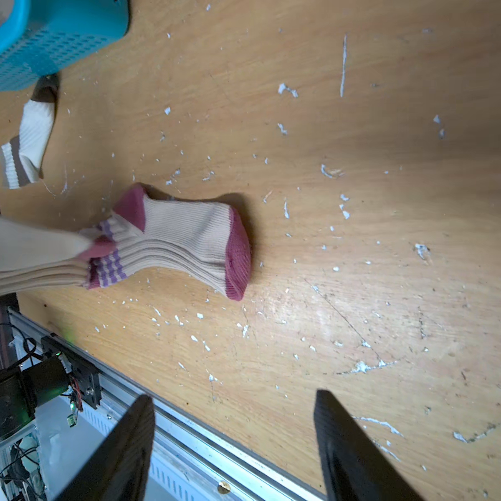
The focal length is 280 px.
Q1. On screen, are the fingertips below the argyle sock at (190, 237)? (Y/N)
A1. Y.

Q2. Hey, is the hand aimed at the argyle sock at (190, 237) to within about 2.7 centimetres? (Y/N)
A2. N.

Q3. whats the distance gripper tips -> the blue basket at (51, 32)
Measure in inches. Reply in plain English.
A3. The separation between the fingertips and the blue basket at (51, 32) measures 11.6 inches.

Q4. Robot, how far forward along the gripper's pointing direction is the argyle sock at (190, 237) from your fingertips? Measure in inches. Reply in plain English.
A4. The approach depth from the fingertips to the argyle sock at (190, 237) is about 7.2 inches.

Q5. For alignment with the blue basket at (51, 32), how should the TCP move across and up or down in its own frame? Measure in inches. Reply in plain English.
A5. To line the gripper up with the blue basket at (51, 32) in its own frame, it should move 5.8 inches left and 5.3 inches up.

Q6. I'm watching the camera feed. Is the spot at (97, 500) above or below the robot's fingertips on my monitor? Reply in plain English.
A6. In the camera image, the spot at (97, 500) is below the robot's fingertips.

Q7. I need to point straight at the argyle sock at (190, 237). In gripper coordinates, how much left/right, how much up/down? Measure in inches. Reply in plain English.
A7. The in-plane displacement from the gripper axis to the argyle sock at (190, 237) amounts to 1.4 inches left and 0.9 inches down.

